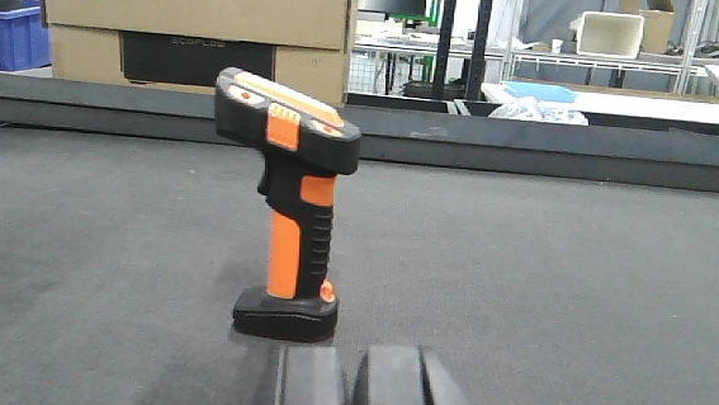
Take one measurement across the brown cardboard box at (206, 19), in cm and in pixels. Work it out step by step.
Physical size ~ 47.1 cm
Opposite edges: (46, 5), (352, 32)
Size in pixels = sqrt((352 - 46)**2 + (32 - 5)**2) = 307 px
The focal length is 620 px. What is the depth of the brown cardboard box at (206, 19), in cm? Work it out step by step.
Distance = focal length * physical size / size in pixels = 620 * 47.1 / 307 = 95.1 cm
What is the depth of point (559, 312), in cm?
53.4
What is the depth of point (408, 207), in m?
0.78
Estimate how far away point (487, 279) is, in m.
0.58
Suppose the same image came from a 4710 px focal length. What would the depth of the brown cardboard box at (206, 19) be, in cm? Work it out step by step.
Distance = focal length * physical size / size in pixels = 4710 * 47.1 / 307 = 722.6 cm
